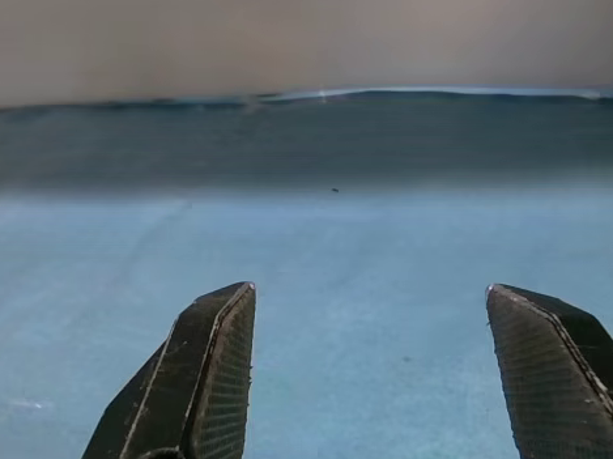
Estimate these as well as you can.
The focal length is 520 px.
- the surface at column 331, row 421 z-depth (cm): 19.6
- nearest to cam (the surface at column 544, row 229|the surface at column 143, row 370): surface at column 143, row 370
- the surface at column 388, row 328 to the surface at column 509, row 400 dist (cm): 13.9
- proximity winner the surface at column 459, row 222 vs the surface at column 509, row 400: surface at column 509, row 400
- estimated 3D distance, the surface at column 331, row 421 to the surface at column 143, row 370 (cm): 14.0
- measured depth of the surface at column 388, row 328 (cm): 23.2
